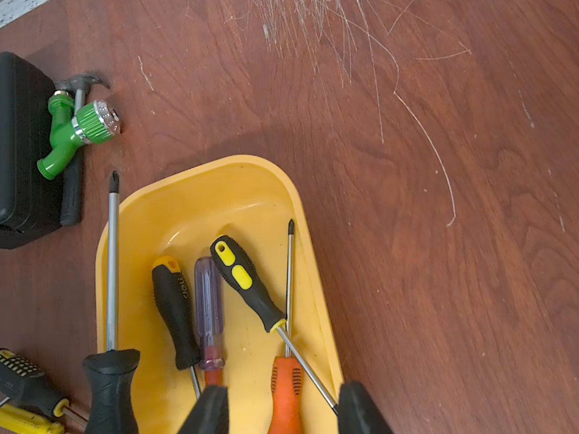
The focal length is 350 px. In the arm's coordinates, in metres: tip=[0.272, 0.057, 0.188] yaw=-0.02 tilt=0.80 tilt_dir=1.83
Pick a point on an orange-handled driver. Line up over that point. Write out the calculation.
Orange-handled driver: pixel (283, 418)
Going straight down, the gripper lands at: (354, 352)
Offset right in the picture ≈ -0.048 m
Offset up in the picture ≈ -0.039 m
Picture right, in the arm's axes = (cos(yaw), sin(yaw)) = (cos(-0.02), sin(-0.02)) = (1.000, -0.020)
Picture up, in the arm's axes = (-sin(yaw), cos(yaw)) = (0.020, 1.000)
Move = offset right × picture right + offset up × picture up = -0.048 × (1.000, -0.020) + (-0.039) × (0.020, 1.000) = (-0.049, -0.038) m
Goal = tip + move = (0.272, 0.057) + (-0.049, -0.038) = (0.223, 0.019) m
Length of the move = √((-0.049)² + (-0.038)²) = 0.062 m
Already lined up (within 0.02 m)? 0.062 ≥ 0.02, so no
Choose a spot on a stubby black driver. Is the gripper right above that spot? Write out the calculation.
Stubby black driver: pixel (22, 379)
Going straight down, the gripper lands at: (354, 352)
Offset right in the picture ≈ -0.292 m
Offset up in the picture ≈ -0.027 m
Picture right, in the arm's axes = (cos(yaw), sin(yaw)) = (cos(-0.02), sin(-0.02)) = (1.000, -0.020)
Picture up, in the arm's axes = (-sin(yaw), cos(yaw)) = (0.020, 1.000)
Move = offset right × picture right + offset up × picture up = -0.292 × (1.000, -0.020) + (-0.027) × (0.020, 1.000) = (-0.293, -0.021) m
Goal = tip + move = (0.272, 0.057) + (-0.293, -0.021) = (-0.021, 0.036) m
Length of the move = √((-0.293)² + (-0.021)²) = 0.294 m
Lined up (within 0.02 m)? 0.294 ≥ 0.02, so no
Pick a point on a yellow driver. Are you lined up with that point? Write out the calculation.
Yellow driver: pixel (27, 423)
Going straight down, the gripper lands at: (354, 352)
Offset right in the picture ≈ -0.287 m
Offset up in the picture ≈ -0.061 m
Picture right, in the arm's axes = (cos(yaw), sin(yaw)) = (cos(-0.02), sin(-0.02)) = (1.000, -0.020)
Picture up, in the arm's axes = (-sin(yaw), cos(yaw)) = (0.020, 1.000)
Move = offset right × picture right + offset up × picture up = -0.287 × (1.000, -0.020) + (-0.061) × (0.020, 1.000) = (-0.288, -0.055) m
Goal = tip + move = (0.272, 0.057) + (-0.288, -0.055) = (-0.016, 0.002) m
Length of the move = √((-0.288)² + (-0.055)²) = 0.293 m
Lined up (within 0.02 m)? 0.293 ≥ 0.02, so no
